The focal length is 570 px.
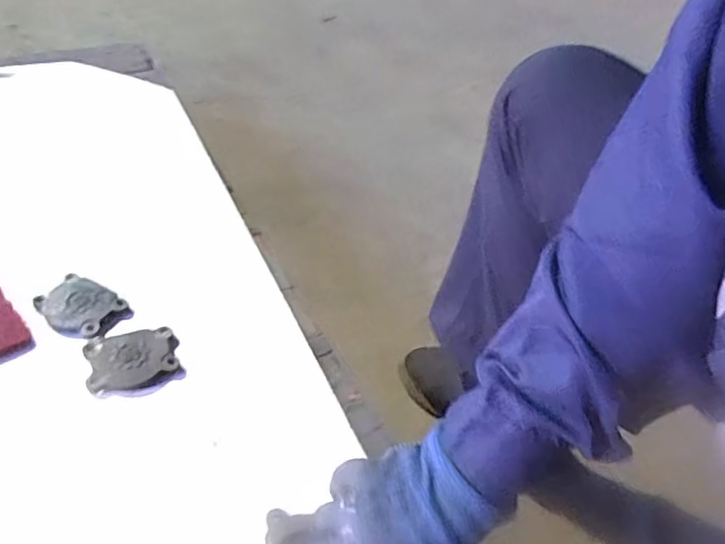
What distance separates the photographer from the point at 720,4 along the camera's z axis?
222mm

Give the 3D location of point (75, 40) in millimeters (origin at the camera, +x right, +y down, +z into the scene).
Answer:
(-745, -601, 1482)

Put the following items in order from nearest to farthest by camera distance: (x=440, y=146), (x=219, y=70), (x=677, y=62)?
(x=677, y=62)
(x=440, y=146)
(x=219, y=70)

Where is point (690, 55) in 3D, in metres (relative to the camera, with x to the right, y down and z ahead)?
(0.136, -0.090, 0.237)

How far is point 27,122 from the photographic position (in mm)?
943

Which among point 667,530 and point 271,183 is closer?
point 667,530

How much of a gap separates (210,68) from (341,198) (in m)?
0.619

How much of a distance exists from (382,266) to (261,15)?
93.1 centimetres

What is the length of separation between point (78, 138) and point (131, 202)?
15.7cm

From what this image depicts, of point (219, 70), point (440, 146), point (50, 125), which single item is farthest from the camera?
point (219, 70)

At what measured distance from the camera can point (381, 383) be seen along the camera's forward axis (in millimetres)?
733

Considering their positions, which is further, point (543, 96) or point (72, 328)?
point (72, 328)

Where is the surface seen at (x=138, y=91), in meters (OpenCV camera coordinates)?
(-0.389, -0.314, 0.992)

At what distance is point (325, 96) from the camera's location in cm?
123.0

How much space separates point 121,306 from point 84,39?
3.946ft

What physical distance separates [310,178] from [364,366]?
416 millimetres

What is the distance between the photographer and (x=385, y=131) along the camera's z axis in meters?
1.130

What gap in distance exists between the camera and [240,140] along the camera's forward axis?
3.540 feet

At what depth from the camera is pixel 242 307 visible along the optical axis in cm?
68.5

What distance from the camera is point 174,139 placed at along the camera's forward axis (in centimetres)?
88.6

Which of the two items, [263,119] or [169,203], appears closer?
[169,203]

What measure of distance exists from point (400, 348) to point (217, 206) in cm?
31.2

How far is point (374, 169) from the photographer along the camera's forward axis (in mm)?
1057
